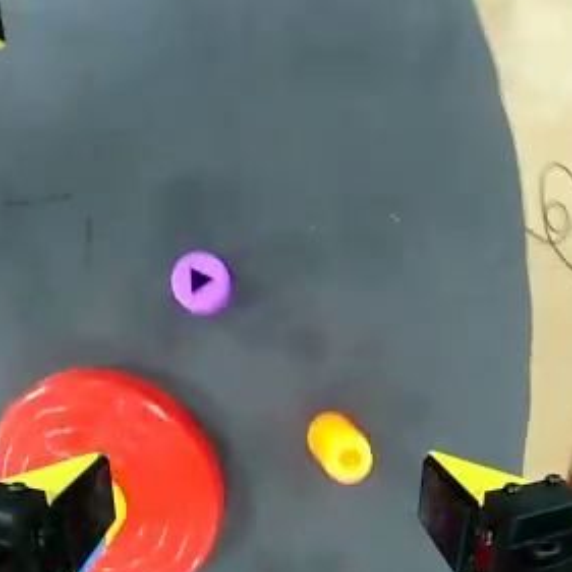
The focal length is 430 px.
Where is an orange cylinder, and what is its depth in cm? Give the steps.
Pixel: (334, 440)
Edges: (322, 465), (358, 429)
Size in the image = √((358 - 322)² + (465 - 429)²) = 51 px
Actual size ≈ 3.0 cm
Depth = focal length · actual size / size in the image = 430 · 3.0 / 51 = 25.3 cm
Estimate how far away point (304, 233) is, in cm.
28.7
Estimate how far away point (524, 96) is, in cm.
113.8
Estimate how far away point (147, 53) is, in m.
0.280
